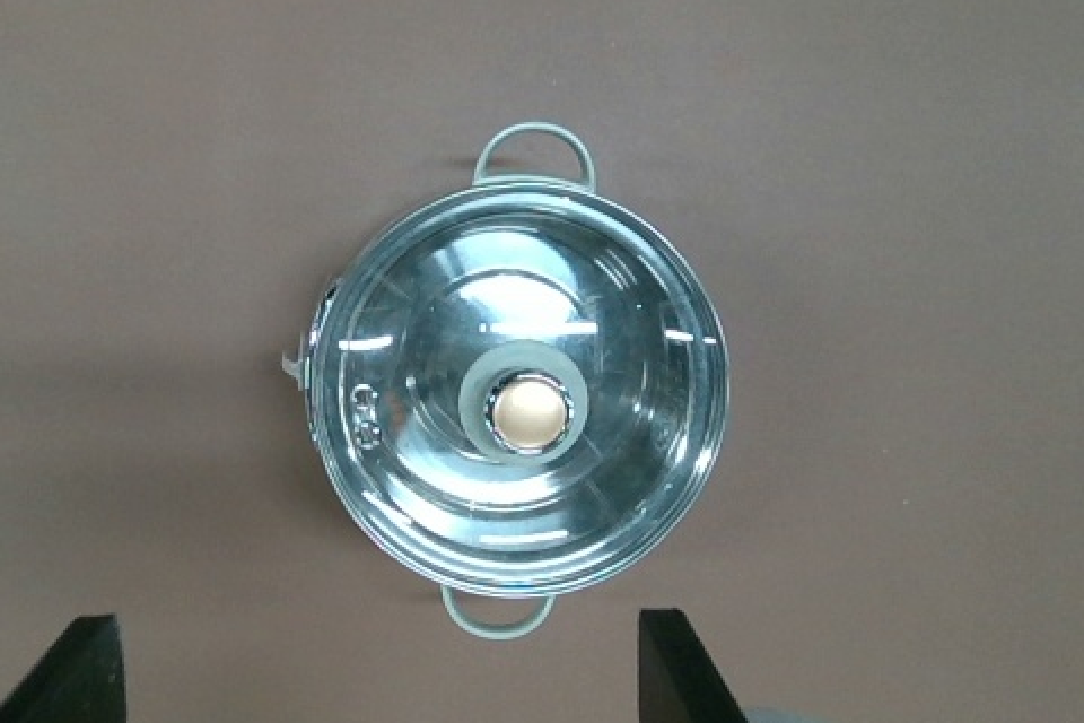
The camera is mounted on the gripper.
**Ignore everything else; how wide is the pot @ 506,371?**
The pot @ 506,371: about 24 centimeters.

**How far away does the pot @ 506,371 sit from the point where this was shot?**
It's about 46 centimeters away.

